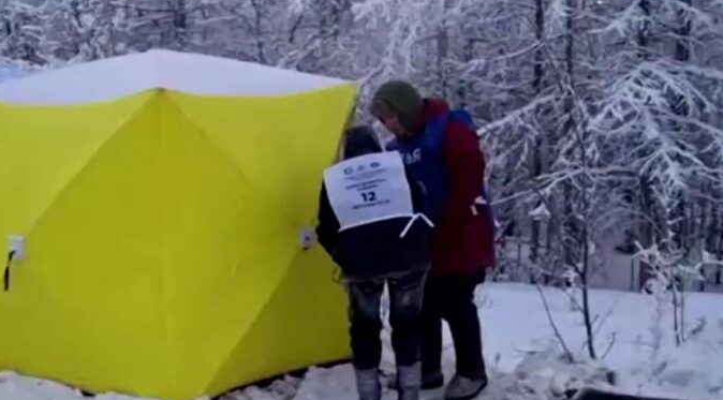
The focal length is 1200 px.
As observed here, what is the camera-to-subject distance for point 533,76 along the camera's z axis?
17491mm

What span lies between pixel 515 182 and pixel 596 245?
1663 mm

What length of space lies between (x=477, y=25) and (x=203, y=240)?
1230 centimetres

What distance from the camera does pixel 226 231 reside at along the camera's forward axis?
596 cm

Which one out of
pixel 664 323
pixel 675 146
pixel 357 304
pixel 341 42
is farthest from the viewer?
pixel 341 42

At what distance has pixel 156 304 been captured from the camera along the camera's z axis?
228 inches

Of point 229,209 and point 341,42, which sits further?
point 341,42

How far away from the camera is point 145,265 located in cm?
581

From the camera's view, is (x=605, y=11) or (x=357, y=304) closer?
(x=357, y=304)

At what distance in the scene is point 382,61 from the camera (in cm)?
1703

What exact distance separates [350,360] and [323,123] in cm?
130

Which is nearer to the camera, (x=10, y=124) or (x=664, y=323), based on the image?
(x=10, y=124)

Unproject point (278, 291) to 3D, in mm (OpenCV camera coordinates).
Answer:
(-428, 469, 6180)

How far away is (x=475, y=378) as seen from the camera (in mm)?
6022

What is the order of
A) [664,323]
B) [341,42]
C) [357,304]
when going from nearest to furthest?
[357,304] → [664,323] → [341,42]

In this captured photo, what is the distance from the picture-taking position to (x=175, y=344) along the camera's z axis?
576cm

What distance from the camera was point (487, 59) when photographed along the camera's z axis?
56.9 feet

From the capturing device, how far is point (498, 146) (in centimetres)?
1670

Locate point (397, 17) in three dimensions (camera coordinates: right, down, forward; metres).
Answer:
(0.50, -2.52, 16.67)

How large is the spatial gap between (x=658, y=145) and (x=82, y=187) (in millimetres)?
10982

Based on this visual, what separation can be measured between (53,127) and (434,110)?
6.47 ft

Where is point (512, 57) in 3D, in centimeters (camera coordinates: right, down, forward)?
(211, -200, 1689)

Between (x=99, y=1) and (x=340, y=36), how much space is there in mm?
4059
